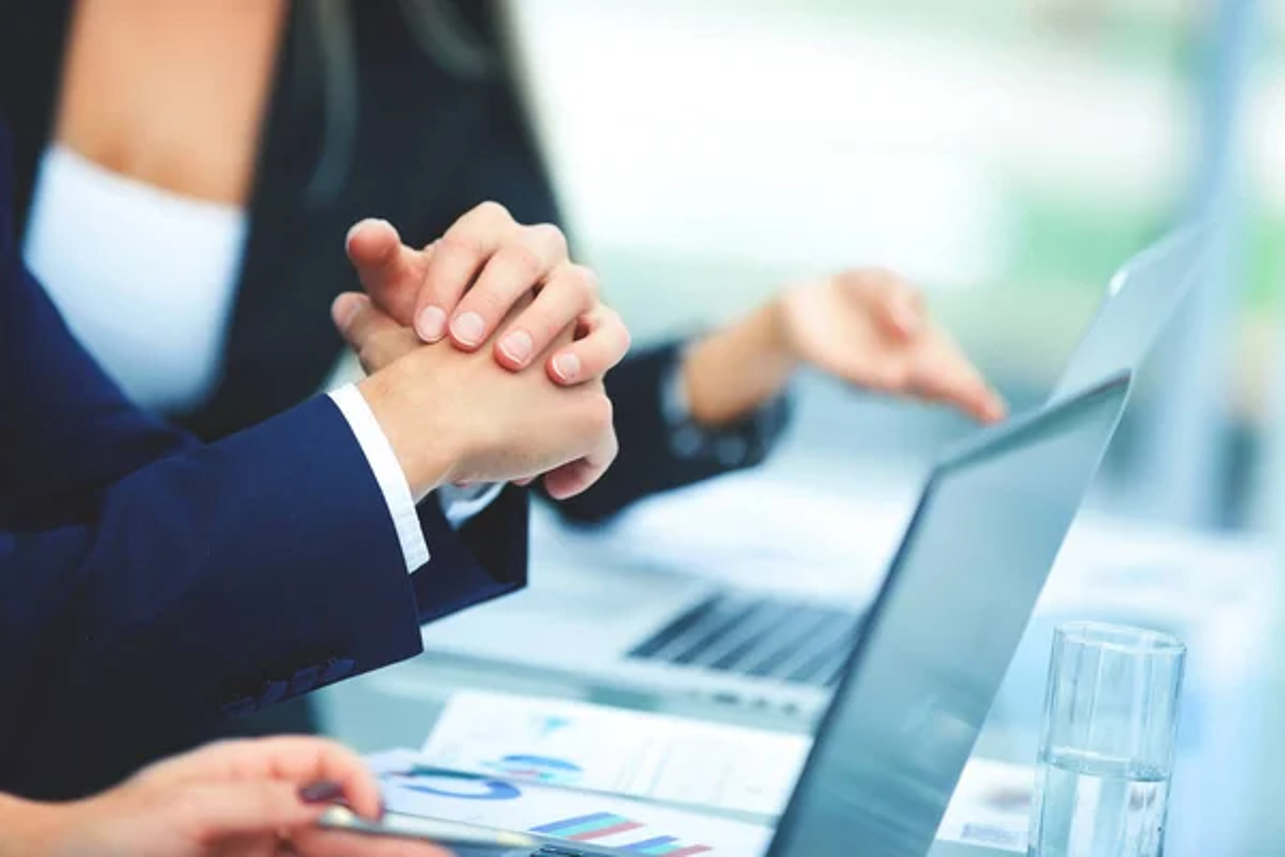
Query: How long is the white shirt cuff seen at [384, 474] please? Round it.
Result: 0.1 m
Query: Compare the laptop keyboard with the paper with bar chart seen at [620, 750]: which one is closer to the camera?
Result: the paper with bar chart
